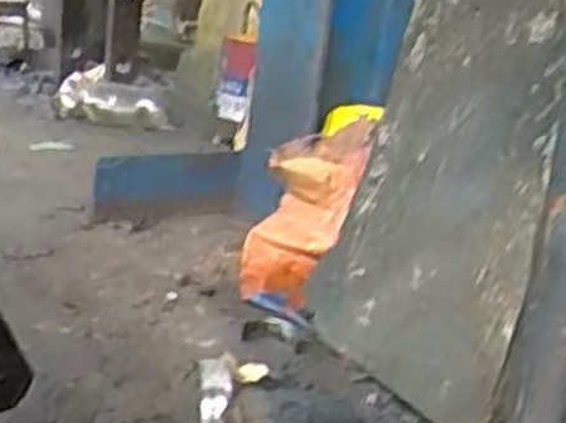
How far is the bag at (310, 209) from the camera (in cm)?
132.1
